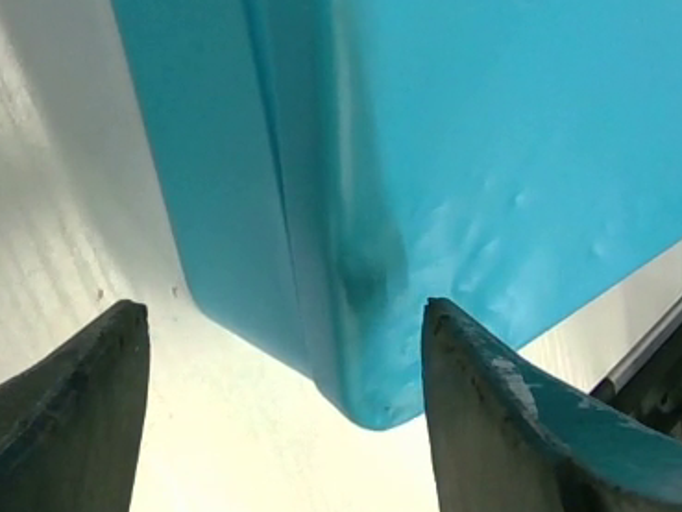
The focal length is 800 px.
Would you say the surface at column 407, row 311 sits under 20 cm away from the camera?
Yes.
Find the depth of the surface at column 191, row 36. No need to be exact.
15 cm.
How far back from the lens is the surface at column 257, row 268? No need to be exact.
16 cm.
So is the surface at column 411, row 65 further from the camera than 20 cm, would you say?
No.
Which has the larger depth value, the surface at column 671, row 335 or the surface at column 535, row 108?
The surface at column 671, row 335.
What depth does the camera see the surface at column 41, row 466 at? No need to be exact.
8 cm.
